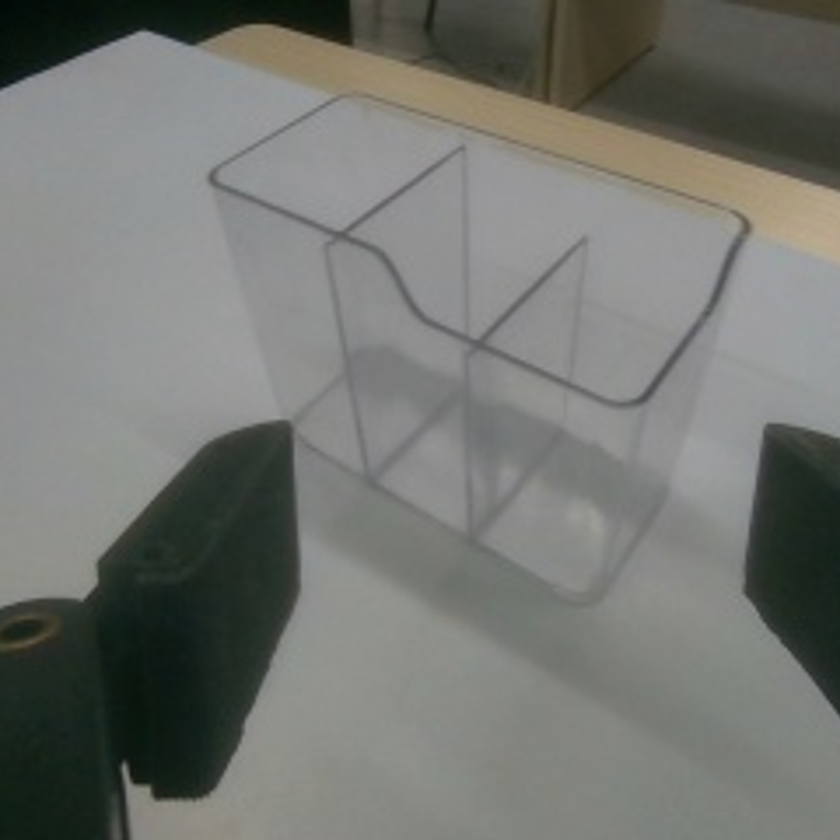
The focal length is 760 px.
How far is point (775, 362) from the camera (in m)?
0.293
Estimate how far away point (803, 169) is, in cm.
168.0
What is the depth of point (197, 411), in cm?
28.2
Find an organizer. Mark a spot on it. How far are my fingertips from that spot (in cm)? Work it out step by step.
Where the fingertips would meet: pixel (514, 465), depth ≈ 11.2 cm
Organizer: pixel (484, 285), depth ≈ 23.9 cm
Ahead = object depth - fingertip depth = 23.9 - 11.2 = 12.7 cm
Right of the fingertips ≈ 0.1 cm
Down from the fingertips ≈ -4.9 cm
Total distance = √(ahead² + right² + down²) = √(12.7² + 0.1² + (-4.9)²) = 13.6 cm
